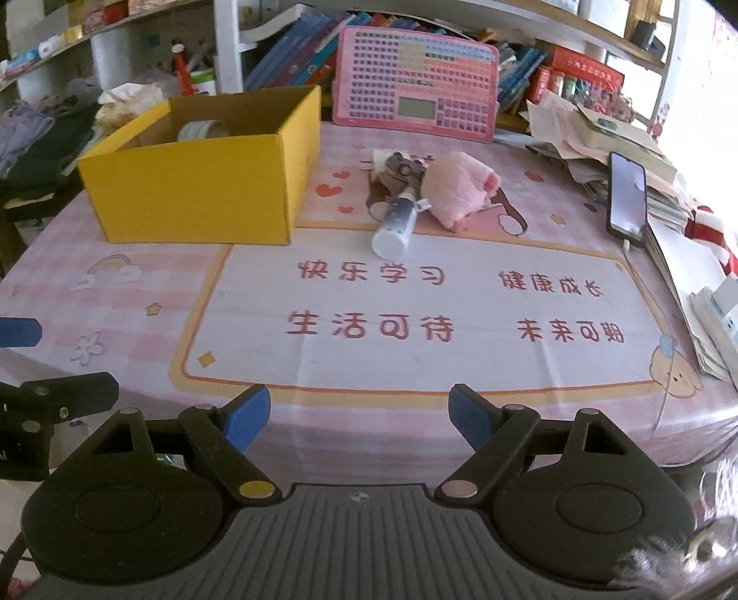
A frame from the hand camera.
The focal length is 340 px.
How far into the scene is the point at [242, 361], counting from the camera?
0.248 m
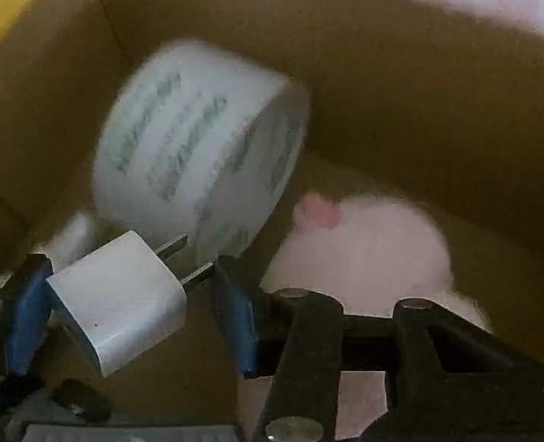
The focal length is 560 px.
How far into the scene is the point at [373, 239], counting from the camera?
0.164 m
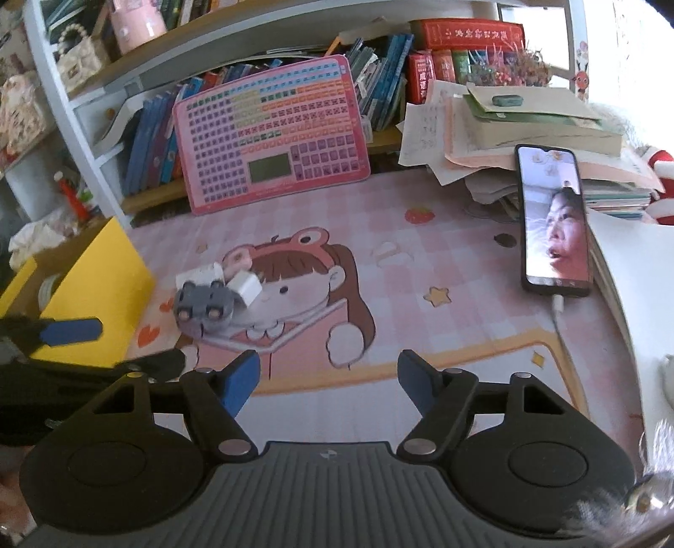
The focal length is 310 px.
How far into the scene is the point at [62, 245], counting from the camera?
0.335 m
